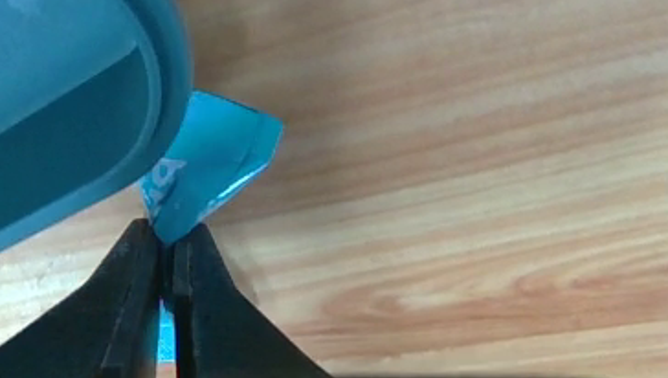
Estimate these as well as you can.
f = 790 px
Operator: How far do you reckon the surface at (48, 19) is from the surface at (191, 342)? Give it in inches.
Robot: About 2.3 in apart.
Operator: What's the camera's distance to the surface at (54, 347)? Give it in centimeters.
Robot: About 8.5 cm from the camera.
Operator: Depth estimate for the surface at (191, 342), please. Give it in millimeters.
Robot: 90 mm.
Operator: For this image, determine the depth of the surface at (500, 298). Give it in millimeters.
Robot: Roughly 169 mm.
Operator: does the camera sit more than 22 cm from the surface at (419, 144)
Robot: no
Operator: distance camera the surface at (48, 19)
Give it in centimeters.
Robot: Looks like 11.6 cm.
